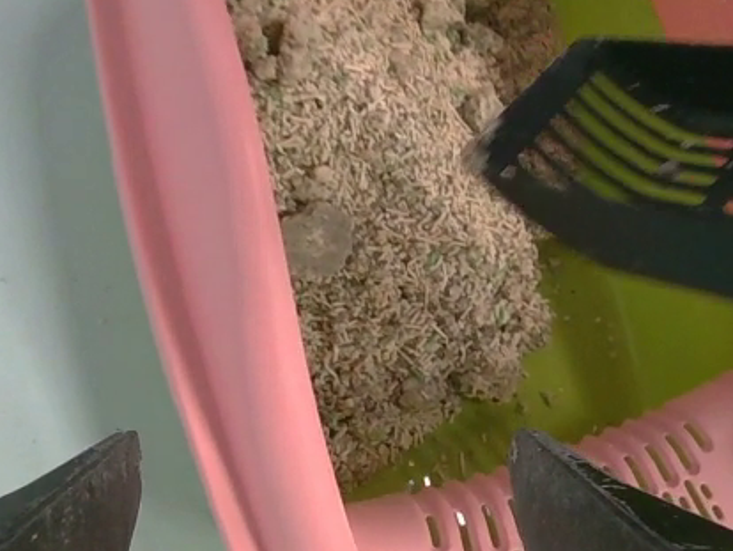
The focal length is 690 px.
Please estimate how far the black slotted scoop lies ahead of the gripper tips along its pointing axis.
0.10 meters.

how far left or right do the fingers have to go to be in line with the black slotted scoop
Right 0.10 meters.

